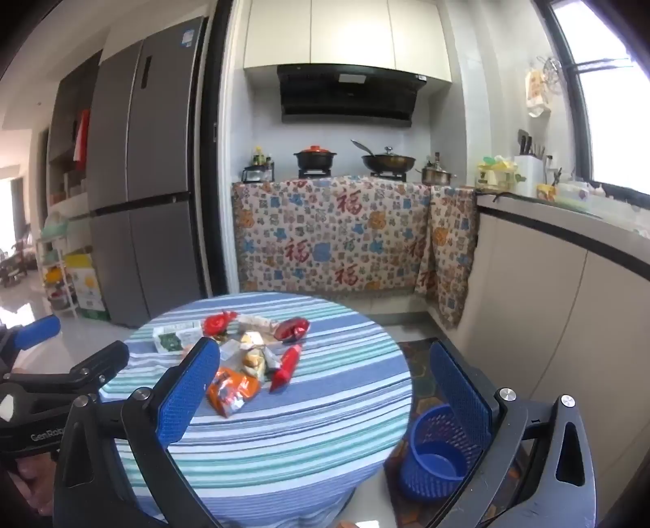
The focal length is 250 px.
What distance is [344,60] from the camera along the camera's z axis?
1.201 meters

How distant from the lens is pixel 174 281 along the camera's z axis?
113.0 centimetres

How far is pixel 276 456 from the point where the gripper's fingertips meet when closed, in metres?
0.280

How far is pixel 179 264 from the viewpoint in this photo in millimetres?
1102

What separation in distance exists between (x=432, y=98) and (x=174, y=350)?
2.069 metres

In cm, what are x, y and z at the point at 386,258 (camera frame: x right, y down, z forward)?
(30.3, -5.3, 117.5)

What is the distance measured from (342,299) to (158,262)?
0.974 meters

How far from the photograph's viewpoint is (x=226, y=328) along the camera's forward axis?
0.546m

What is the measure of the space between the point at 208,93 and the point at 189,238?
0.716 m

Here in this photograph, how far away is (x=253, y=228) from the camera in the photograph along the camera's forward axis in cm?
111.5

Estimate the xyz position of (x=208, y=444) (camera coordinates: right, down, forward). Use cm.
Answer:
(-17.2, 26.4, 28.3)

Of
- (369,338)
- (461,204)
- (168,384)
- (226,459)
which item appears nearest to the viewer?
(168,384)

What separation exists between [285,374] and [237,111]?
127.4cm

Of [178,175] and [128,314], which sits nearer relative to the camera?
[178,175]

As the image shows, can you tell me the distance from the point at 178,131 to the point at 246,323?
1018mm

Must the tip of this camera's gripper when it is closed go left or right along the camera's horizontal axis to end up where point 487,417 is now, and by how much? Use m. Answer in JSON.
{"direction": "right", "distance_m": 0.053}

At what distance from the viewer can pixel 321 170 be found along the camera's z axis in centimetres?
129.4

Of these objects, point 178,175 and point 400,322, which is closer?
point 178,175

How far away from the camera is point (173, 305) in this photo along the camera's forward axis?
117.3cm

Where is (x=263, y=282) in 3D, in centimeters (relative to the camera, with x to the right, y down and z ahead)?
(-28.8, 6.7, 120.8)

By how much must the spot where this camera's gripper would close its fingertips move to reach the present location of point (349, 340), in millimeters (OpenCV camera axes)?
(60, 121, 412)

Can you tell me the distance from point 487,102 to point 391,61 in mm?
675

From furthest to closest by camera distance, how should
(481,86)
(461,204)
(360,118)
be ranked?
(360,118) → (481,86) → (461,204)

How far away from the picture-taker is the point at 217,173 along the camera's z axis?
38.84 inches

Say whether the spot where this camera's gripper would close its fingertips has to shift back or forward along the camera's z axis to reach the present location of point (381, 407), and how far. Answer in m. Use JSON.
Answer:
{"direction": "forward", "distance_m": 0.235}

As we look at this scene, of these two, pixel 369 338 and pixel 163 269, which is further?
pixel 163 269

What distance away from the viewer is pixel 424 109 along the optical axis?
1.500m
